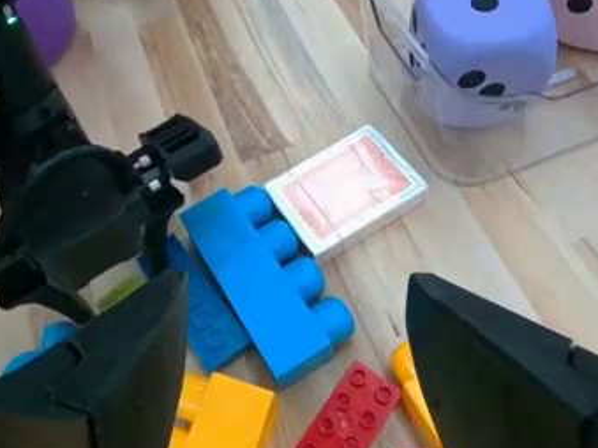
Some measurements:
How far from the surface at [575, 205] is the surface at [501, 387]? (in centimeters) Tell me briefly.
Answer:
About 35.3 centimeters, straight-line.
Let me know the depth of the surface at [37, 390]. (in centimeters) Tell me briefly.
Answer:
It's about 6.1 centimeters away.
Could you estimate how far the surface at [385, 238] is from the camera? (in centimeters) Tell me briefly.
Answer:
39.3 centimeters.
